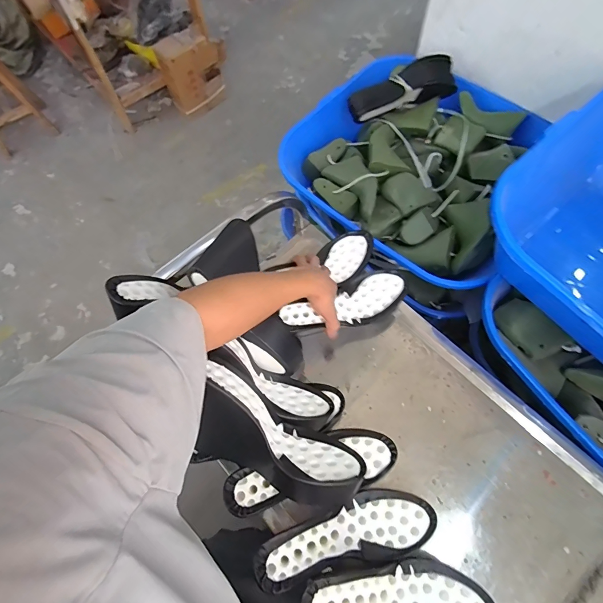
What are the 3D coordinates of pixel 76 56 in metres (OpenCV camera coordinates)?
(-1.309, -1.429, 2.201)

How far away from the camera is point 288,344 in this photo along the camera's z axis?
2.034 feet

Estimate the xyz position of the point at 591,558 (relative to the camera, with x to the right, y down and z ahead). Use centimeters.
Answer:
(42.1, 37.2, 54.8)

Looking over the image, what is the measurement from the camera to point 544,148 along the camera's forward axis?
62.8 centimetres

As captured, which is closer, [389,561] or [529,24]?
[389,561]

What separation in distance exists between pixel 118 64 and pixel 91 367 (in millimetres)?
2181

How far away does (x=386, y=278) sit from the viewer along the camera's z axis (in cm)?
70.8

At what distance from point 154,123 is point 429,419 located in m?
2.057

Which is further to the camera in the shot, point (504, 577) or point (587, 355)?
point (587, 355)

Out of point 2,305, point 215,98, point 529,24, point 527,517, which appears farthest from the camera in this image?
point 215,98

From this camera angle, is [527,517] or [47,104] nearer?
[527,517]

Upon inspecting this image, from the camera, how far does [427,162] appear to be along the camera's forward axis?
87.5 centimetres

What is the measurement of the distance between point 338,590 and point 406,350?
1.266 feet

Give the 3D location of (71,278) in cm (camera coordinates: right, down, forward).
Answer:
(-103.2, -10.1, 169.5)

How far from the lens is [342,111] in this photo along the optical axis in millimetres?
987

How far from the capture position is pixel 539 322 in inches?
28.41

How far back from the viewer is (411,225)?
2.718 ft

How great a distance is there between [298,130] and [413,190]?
321mm

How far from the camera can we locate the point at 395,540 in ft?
1.759

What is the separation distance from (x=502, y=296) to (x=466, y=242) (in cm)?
13.2

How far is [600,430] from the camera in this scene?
2.212 feet

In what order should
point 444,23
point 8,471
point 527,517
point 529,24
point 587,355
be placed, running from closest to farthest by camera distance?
point 8,471
point 527,517
point 587,355
point 529,24
point 444,23

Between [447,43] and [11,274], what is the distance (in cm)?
191.4
